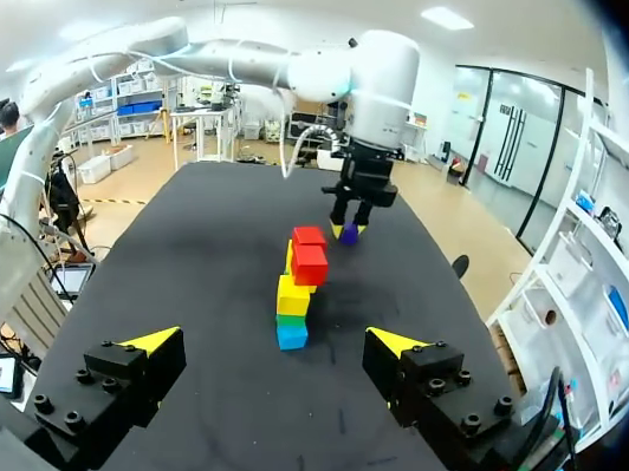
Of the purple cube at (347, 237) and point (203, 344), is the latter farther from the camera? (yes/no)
No.
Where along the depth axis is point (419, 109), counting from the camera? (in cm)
405.7 cm.
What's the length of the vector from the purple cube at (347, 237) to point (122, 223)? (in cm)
189.8 cm.
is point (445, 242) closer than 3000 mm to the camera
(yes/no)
Yes.
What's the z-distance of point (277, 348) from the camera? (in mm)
277 mm.
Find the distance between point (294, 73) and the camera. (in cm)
31.4 cm.
